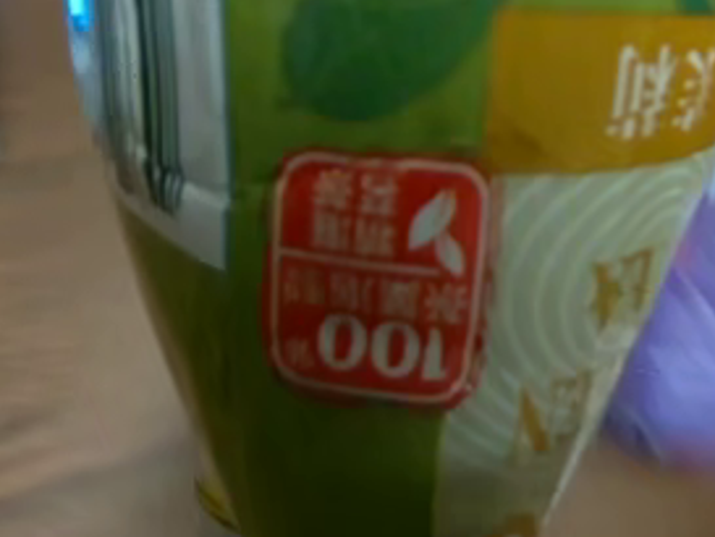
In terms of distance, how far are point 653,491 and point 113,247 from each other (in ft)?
0.736

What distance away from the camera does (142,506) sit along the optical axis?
1.000ft

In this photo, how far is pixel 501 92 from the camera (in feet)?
0.180

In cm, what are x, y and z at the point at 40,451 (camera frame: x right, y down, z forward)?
(-11.1, 6.4, 30.6)

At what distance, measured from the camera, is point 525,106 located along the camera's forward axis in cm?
5.5

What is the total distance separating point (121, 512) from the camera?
0.997ft

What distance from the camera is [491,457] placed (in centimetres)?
6.5

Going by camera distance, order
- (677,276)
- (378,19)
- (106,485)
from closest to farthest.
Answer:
(378,19) < (677,276) < (106,485)

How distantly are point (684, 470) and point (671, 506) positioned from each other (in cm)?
1.5

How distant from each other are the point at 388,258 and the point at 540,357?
1.4 centimetres

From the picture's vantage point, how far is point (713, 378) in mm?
272

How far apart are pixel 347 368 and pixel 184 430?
26.2 cm

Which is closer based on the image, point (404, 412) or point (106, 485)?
point (404, 412)

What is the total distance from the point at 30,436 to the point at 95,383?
0.092 feet

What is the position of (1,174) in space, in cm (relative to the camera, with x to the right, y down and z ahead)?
(-13.3, -3.6, 32.4)

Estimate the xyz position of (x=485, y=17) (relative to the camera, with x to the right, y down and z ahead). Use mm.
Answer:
(8, -16, 53)

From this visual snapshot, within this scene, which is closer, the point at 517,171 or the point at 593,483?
the point at 517,171

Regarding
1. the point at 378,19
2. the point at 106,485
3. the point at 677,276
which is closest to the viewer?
the point at 378,19

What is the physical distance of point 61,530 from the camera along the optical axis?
30.1 centimetres

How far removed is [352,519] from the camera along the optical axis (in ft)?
0.219

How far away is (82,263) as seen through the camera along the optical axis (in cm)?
32.0

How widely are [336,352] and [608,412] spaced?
0.250 metres

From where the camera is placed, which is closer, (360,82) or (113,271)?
(360,82)
